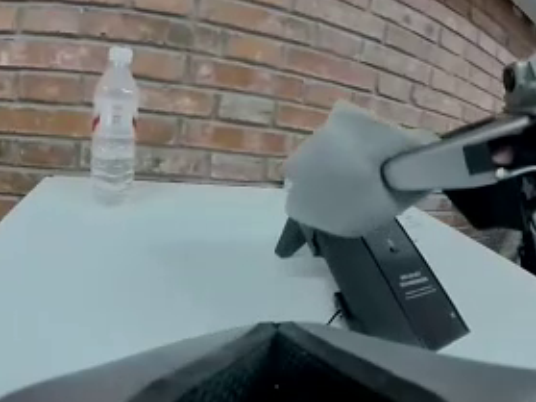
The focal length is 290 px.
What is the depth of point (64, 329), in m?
0.188
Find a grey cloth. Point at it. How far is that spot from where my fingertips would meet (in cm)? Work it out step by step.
Where the fingertips would meet: at (290, 317), depth ≈ 11.0 cm
Grey cloth: at (337, 189), depth ≈ 22.4 cm
Ahead = object depth - fingertip depth = 22.4 - 11.0 = 11.4 cm
Right of the fingertips ≈ 4.4 cm
Down from the fingertips ≈ -4.9 cm
Total distance = √(ahead² + right² + down²) = √(11.4² + 4.4² + (-4.9)²) = 13.2 cm
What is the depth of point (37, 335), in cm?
17.4
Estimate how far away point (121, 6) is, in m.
0.424
